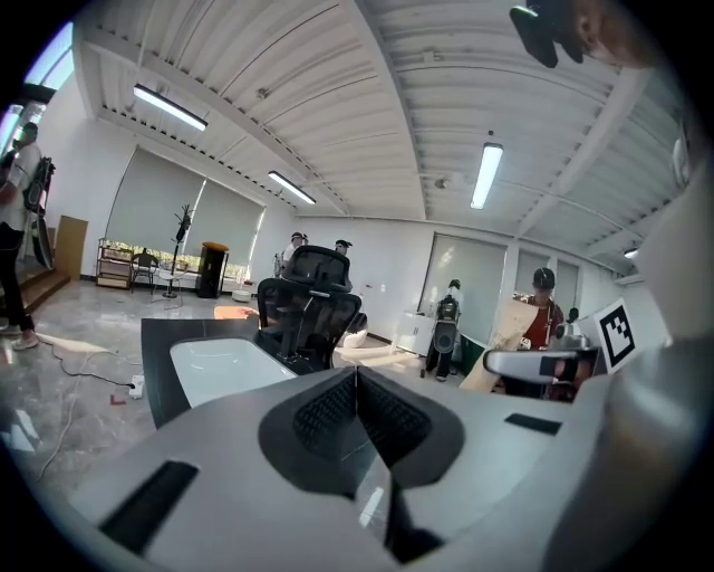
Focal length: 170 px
Distance of the point at (x=268, y=229) from the lens? Roughly is fine.
4.0 m

Work out how much farther the point at (x=286, y=190) lies from the camera than the point at (x=488, y=366) does. Roughly is fine.
3.4 m

What depth would a depth sensor at the camera report for the point at (x=443, y=160)? Roughly is fine.
1.8 m

